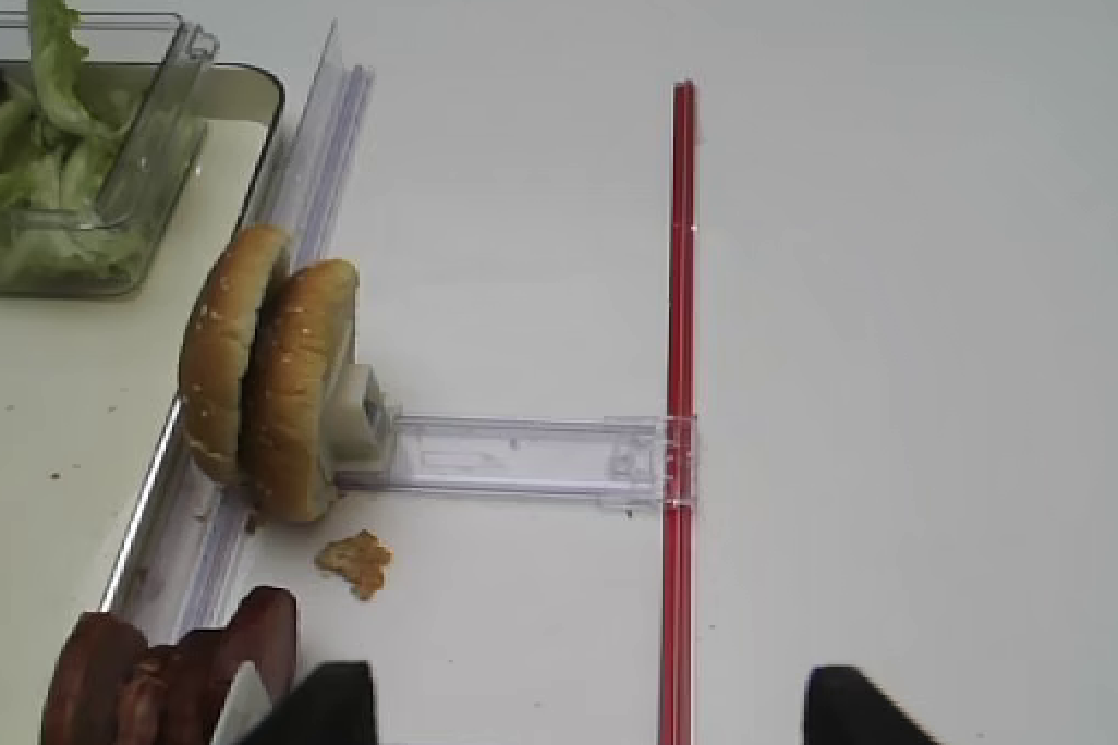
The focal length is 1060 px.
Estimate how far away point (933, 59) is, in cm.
53.9
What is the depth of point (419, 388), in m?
0.422
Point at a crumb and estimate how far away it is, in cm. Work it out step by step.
Location: (360, 556)
Opposite edges: (334, 542), (384, 579)
Apparent size = √((384 − 334)² + (579 − 542)²) = 62 px
Physical size ≈ 2.3 cm
Distance from the camera = focal length × physical size ÷ apparent size = 1060 × 2.3 ÷ 62 = 39.3 cm
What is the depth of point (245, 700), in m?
0.292
